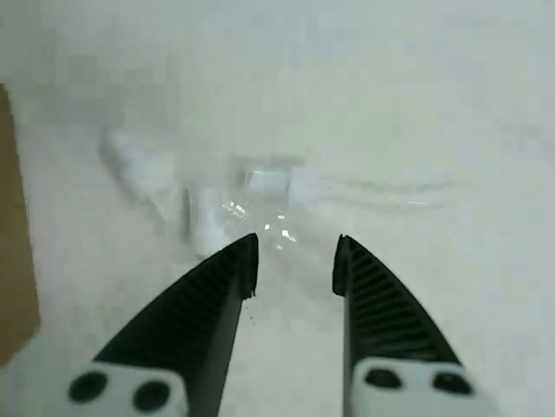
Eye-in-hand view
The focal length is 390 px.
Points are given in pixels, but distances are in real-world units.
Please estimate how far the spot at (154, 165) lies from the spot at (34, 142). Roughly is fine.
68 mm
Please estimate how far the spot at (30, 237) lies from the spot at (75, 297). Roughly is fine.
44 mm
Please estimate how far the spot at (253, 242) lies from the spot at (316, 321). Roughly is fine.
140 mm
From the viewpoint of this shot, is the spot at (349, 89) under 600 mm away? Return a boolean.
true
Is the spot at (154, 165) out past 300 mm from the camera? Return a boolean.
false
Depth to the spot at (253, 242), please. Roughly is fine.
139 mm
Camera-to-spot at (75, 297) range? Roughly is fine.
241 mm
